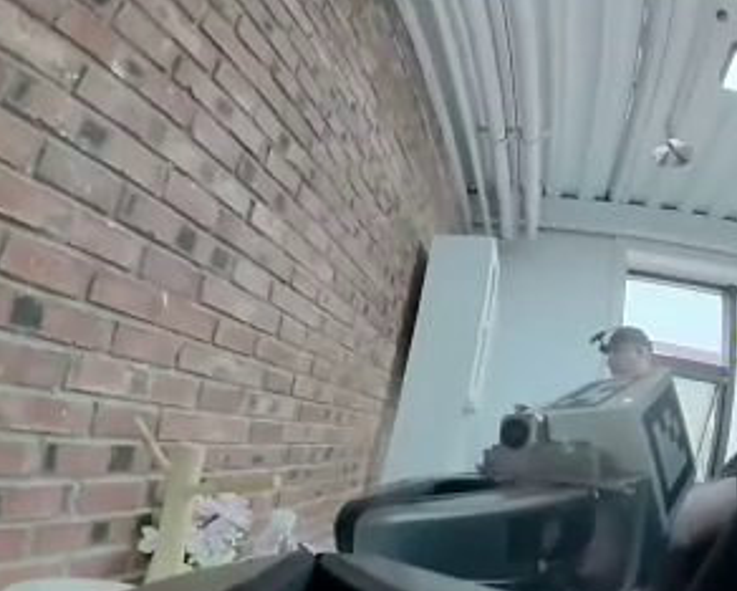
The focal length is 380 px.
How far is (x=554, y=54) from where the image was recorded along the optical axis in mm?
1784

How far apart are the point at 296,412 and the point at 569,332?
2.303 metres

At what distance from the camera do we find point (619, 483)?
13.6 centimetres

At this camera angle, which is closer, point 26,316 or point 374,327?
point 26,316

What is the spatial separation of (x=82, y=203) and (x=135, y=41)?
0.250 metres

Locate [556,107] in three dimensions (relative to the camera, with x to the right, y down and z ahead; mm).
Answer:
(1087, -1108, 2106)

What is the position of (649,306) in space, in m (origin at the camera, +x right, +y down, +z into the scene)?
(2.183, 0.008, 2.704)

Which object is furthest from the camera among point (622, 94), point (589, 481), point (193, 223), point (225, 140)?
point (622, 94)

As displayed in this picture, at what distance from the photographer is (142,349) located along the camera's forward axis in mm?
493

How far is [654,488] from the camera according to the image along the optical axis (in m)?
0.139

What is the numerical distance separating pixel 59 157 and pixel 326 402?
0.864 m

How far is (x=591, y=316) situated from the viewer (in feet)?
8.450

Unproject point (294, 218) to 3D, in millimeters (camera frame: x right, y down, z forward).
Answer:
(-160, -172, 836)

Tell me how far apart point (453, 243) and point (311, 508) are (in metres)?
1.199

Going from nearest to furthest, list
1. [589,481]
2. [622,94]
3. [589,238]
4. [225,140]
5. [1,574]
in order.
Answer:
1. [589,481]
2. [1,574]
3. [225,140]
4. [622,94]
5. [589,238]

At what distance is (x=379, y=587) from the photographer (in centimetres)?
6.9

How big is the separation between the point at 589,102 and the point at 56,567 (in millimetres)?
2821

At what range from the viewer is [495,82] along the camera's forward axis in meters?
1.593

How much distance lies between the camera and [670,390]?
17.1 centimetres

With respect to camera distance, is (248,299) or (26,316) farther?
(248,299)

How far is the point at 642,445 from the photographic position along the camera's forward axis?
0.477ft

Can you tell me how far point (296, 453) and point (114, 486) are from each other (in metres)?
0.526

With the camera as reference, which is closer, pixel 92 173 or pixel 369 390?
pixel 92 173
